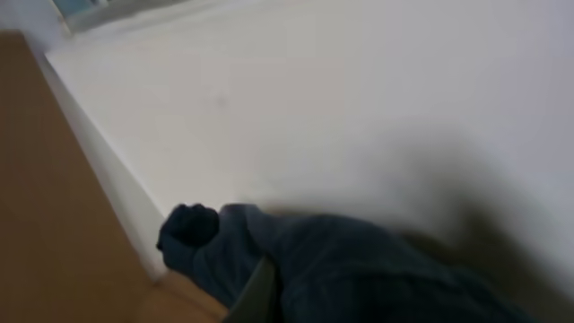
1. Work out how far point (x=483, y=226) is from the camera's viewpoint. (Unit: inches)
7.3
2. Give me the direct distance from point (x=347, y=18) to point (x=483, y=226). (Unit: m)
0.154
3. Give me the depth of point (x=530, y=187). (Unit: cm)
15.6
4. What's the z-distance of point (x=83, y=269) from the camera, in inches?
14.9
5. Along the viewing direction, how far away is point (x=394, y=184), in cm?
20.0
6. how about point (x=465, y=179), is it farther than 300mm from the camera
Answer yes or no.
no
